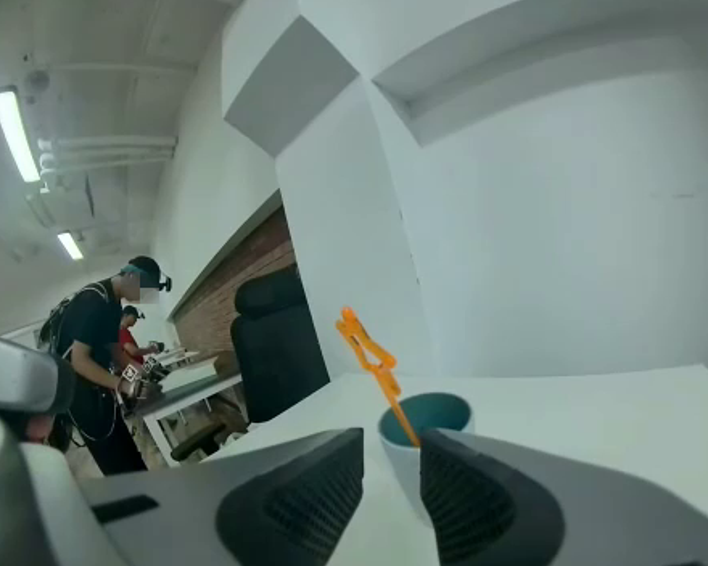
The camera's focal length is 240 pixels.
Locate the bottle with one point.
I don't see any bottle in this image.

Give me the range from the camera to point (547, 463). (in m)
I'd say 0.052 m.

What is the distance between the camera and point (406, 94) (m)?
The depth is 0.572 m.

Do you have the cup in sight?
Yes

